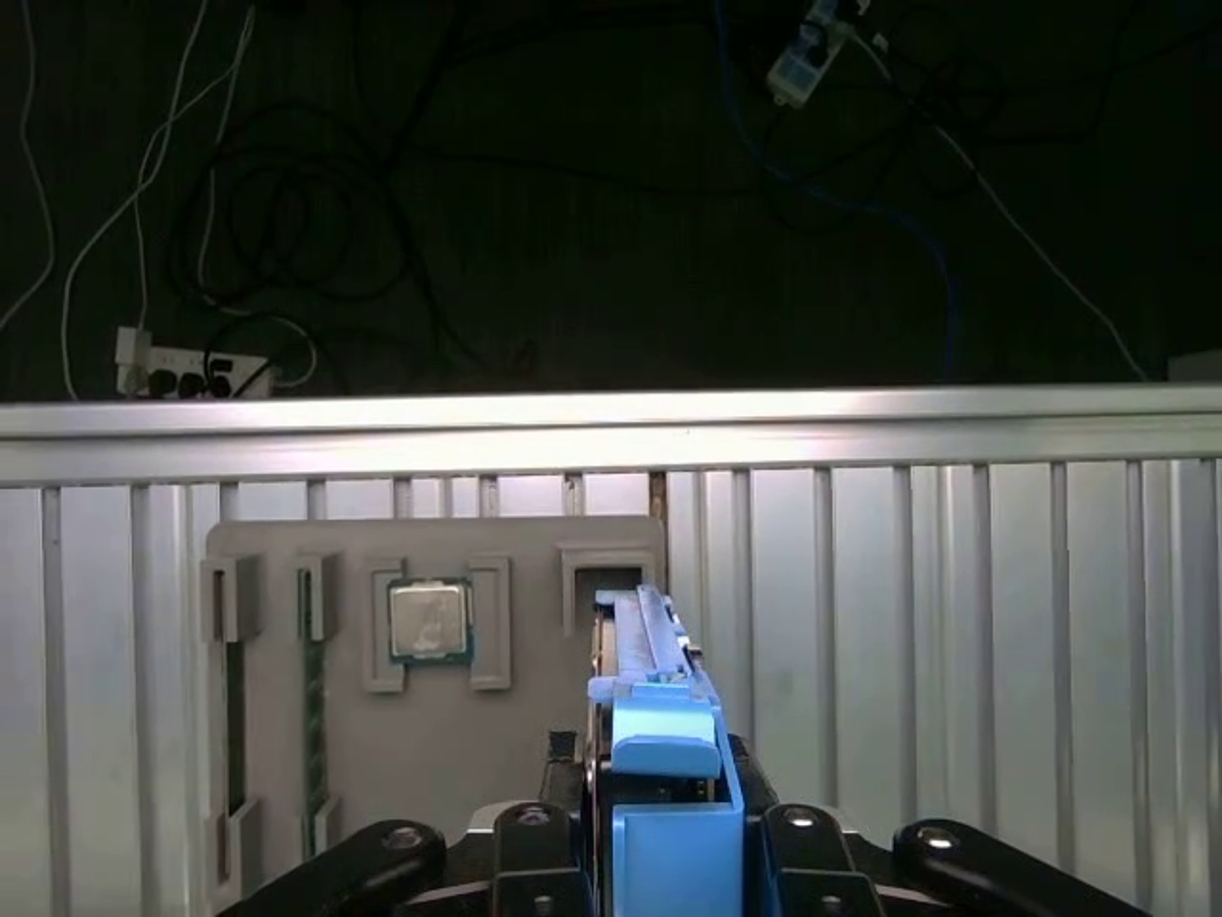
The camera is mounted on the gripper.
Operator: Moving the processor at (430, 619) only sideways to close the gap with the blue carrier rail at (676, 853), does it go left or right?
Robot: right
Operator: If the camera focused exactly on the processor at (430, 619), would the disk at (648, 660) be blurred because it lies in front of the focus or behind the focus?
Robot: in front of the focus
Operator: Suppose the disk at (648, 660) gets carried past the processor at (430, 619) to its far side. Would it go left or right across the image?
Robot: left
